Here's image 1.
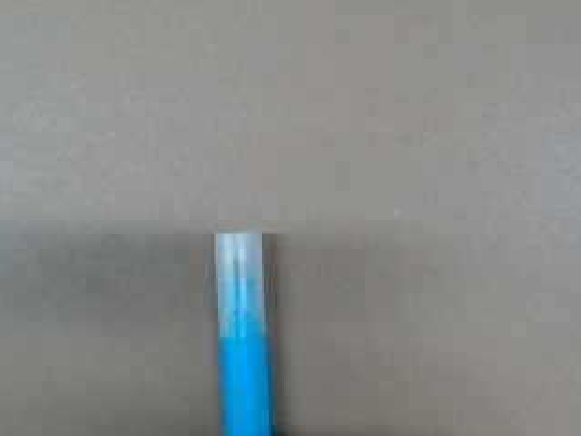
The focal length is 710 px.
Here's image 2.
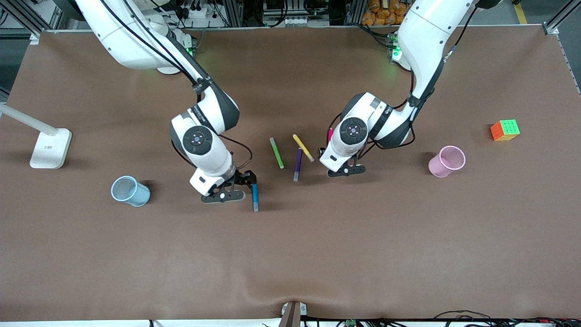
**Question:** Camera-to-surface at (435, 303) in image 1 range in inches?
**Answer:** 9.0 inches.

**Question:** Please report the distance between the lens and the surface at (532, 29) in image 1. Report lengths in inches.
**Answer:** 8.8 inches.

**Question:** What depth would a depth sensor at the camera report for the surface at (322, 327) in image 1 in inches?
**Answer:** 9.3 inches.

